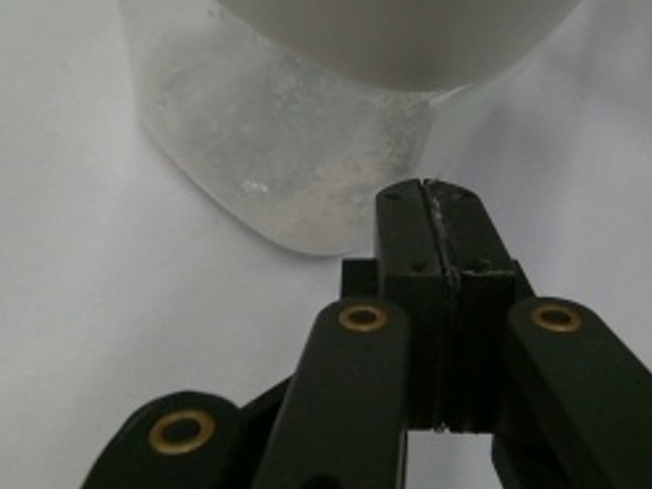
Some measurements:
Seen from the camera, pixel column 437, row 393 lies at a depth of 82 millimeters.
Seen from the camera, pixel column 248, row 266 lies at a depth of 133 millimeters.
Seen from the camera, pixel column 85, row 295 lies at a depth of 124 millimeters.
Seen from the camera, pixel column 90, row 337 lies at a depth of 121 millimeters.
Seen from the camera, pixel column 203, row 82 lies at a depth of 147 millimeters.
Seen from the camera, pixel column 251, row 324 lies at a depth of 128 millimeters.
Going straight from pixel column 248, row 266 to pixel column 437, row 393 covers 63 millimeters.
Measured point to point, pixel column 251, row 324 and pixel column 203, row 82 are 64 millimeters apart.
